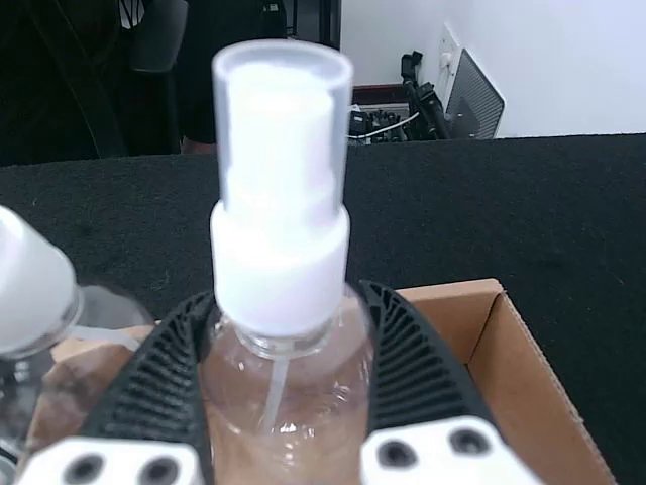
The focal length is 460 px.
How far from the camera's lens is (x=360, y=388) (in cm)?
10.7

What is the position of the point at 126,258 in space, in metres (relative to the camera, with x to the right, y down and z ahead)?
(-0.096, 0.011, 0.232)

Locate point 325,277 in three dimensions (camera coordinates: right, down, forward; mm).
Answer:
(2, 8, 93)

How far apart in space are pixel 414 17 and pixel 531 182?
1420 millimetres

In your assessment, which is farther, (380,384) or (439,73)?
(439,73)

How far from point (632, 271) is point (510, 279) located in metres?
0.06

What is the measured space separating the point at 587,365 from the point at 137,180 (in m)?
0.25

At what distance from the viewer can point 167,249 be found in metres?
0.24

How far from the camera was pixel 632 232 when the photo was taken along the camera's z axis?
0.24 metres

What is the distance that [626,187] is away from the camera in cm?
26.6

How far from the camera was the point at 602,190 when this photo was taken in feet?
0.87

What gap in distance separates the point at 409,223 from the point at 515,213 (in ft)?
0.20

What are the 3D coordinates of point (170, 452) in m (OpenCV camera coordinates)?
(-0.025, 0.036, 0.077)

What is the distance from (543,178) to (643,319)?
0.10m

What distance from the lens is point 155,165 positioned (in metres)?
0.28

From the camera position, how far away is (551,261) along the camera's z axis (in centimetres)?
23.1

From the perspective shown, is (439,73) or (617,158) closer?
(617,158)

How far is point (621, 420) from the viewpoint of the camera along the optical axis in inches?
6.99

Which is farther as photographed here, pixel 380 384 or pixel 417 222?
pixel 417 222

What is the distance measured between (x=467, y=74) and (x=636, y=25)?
586 mm

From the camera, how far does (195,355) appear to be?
4.18 inches

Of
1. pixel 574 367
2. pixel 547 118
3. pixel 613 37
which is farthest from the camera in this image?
pixel 547 118

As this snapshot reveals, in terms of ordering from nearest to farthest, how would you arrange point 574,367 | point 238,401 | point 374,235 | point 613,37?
point 238,401 < point 574,367 < point 374,235 < point 613,37
